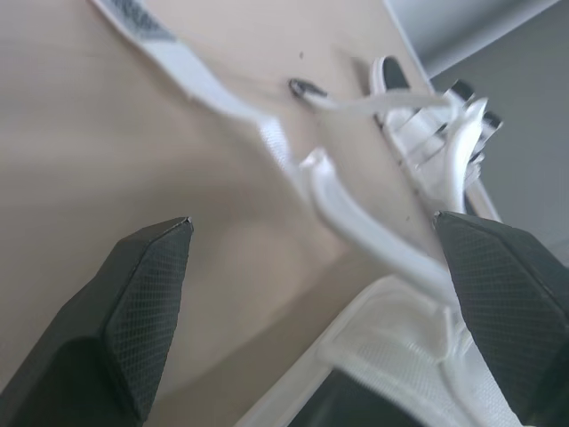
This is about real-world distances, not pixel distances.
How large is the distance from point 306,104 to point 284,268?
0.12 metres

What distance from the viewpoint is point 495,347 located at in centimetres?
7.5

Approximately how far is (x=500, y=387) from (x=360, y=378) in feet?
0.13

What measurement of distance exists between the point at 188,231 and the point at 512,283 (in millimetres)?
75

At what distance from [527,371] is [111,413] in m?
0.08

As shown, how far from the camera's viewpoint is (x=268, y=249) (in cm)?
12.8

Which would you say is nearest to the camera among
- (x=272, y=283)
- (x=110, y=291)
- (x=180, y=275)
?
(x=110, y=291)

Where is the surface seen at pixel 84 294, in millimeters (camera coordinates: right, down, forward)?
(-36, 15, 61)

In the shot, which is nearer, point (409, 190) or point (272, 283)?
point (272, 283)

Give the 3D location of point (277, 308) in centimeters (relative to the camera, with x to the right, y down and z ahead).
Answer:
(-0.4, 3.4, 12.4)

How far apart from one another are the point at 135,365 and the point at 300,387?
0.06 meters

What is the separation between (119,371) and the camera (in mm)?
60

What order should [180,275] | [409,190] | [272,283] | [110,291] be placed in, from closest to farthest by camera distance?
1. [110,291]
2. [180,275]
3. [272,283]
4. [409,190]

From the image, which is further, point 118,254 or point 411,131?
point 411,131

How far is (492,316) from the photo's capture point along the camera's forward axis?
0.07m

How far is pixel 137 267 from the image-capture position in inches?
2.61

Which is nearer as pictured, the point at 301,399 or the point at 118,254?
the point at 118,254

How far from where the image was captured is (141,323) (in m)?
0.07

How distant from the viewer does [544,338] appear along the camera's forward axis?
0.199 ft

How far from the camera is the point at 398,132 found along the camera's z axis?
32.1 centimetres

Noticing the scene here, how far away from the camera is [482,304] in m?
0.08

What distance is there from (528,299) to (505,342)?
1.3cm

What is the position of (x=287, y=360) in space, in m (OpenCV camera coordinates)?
(0.000, 0.051, 0.121)
